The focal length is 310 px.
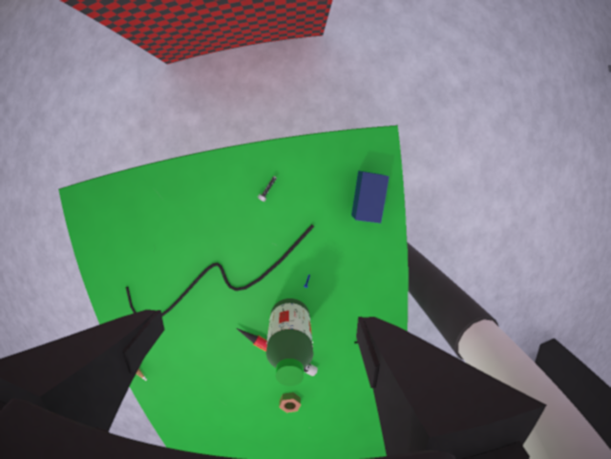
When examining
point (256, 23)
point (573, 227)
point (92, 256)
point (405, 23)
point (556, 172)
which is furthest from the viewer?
point (573, 227)

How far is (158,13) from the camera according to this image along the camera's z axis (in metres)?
0.513

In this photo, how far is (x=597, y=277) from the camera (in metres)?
1.161

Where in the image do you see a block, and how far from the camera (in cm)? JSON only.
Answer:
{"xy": [369, 197], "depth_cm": 35.9}

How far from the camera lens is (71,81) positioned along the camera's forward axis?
0.837m

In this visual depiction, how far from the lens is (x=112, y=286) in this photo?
1.331 feet

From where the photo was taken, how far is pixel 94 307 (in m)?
0.414

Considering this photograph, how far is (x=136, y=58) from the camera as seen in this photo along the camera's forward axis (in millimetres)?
843

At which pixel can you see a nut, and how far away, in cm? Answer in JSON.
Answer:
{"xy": [289, 405], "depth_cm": 46.5}

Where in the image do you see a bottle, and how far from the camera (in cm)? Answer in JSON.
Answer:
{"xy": [289, 340], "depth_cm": 32.6}

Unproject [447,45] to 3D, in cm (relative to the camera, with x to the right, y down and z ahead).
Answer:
(50.3, -65.3, 87.3)

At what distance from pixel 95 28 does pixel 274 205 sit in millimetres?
1124

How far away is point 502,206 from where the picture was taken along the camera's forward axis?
1030mm

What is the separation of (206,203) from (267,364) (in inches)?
10.40

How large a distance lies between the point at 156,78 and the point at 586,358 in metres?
2.826

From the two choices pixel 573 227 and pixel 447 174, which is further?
pixel 573 227

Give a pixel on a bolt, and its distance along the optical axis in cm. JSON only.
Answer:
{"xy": [266, 189], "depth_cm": 37.2}

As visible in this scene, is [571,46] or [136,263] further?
[571,46]

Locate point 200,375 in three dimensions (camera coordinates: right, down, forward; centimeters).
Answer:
(-17.4, 24.2, 45.1)

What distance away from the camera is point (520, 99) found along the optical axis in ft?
3.033

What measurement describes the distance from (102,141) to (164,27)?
1.747 ft
